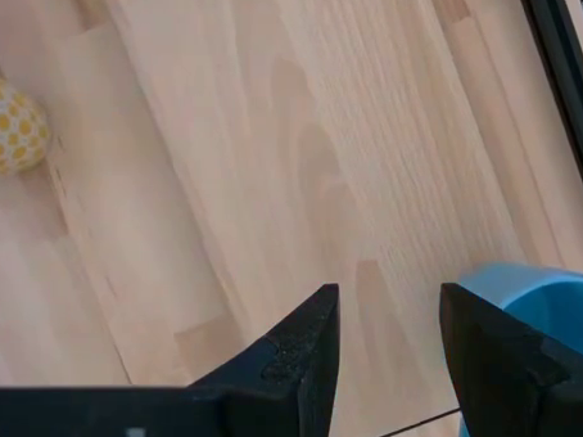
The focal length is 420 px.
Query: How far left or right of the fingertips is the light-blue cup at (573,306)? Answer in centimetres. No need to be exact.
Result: Right 11 cm.
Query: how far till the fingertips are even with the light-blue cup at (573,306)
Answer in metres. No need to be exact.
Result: 0.11 m.
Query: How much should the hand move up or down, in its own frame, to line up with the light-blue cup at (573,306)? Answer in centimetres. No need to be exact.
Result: Down 7 cm.
